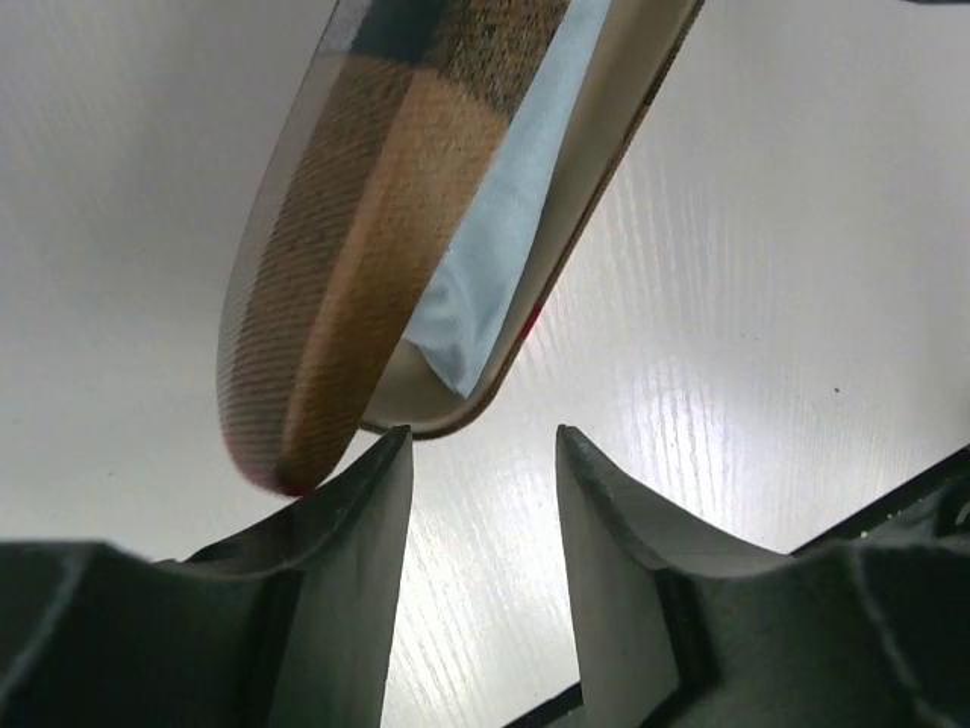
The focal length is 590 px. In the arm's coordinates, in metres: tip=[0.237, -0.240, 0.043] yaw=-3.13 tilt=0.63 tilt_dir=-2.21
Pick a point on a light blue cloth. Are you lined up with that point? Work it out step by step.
Light blue cloth: pixel (459, 314)
Where the gripper would land if lowered straight down: (446, 397)
Error right in the picture ≈ 0.002 m
Error up in the picture ≈ 0.027 m
Picture right, in the arm's axes = (cos(yaw), sin(yaw)) = (cos(-3.13), sin(-3.13)) = (-1.000, -0.012)
Picture up, in the arm's axes = (-sin(yaw), cos(yaw)) = (0.012, -1.000)
Move = error right × picture right + error up × picture up = 0.002 × (-1.000, -0.012) + 0.027 × (0.012, -1.000) = (-0.002, -0.027) m
Goal = tip + move = (0.237, -0.240) + (-0.002, -0.027) = (0.235, -0.267) m
Distance to move = √((-0.002)² + (-0.027)²) = 0.027 m
Lined up (within 0.02 m)? 0.027 ≥ 0.02, so no
